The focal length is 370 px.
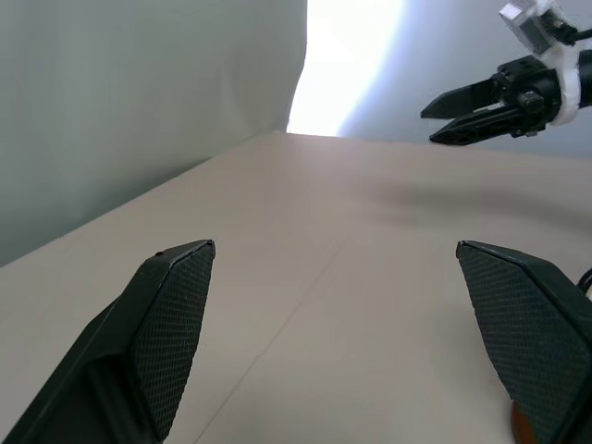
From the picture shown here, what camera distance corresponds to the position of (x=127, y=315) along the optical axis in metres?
0.064

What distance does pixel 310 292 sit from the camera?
0.403 meters

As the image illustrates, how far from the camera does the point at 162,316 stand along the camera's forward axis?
0.226ft

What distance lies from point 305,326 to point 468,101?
0.309m

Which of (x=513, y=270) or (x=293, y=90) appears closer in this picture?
(x=513, y=270)

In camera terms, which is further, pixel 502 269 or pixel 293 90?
pixel 293 90

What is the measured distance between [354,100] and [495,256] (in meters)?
0.928

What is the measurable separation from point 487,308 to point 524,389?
0.065 ft

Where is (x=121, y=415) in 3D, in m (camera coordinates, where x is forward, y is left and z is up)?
(0.061, 0.029, -0.032)

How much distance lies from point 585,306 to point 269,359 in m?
0.292

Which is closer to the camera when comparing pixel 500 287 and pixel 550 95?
pixel 500 287

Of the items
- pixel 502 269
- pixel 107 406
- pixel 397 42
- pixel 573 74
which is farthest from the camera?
pixel 397 42

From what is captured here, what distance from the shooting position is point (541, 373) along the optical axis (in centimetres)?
6.9

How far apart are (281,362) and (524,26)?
365 millimetres

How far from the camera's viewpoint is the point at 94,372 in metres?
0.057

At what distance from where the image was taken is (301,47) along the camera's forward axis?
94.0cm

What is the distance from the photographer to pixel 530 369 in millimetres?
72

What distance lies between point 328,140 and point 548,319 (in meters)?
0.857

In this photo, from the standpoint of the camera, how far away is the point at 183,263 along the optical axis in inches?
3.16

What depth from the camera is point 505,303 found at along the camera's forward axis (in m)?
0.081

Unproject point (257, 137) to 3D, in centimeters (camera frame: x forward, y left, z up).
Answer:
(94.2, 9.9, 22.3)

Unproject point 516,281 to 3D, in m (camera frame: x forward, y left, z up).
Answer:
(0.077, -0.047, -0.012)

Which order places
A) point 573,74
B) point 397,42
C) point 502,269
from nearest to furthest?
1. point 502,269
2. point 573,74
3. point 397,42
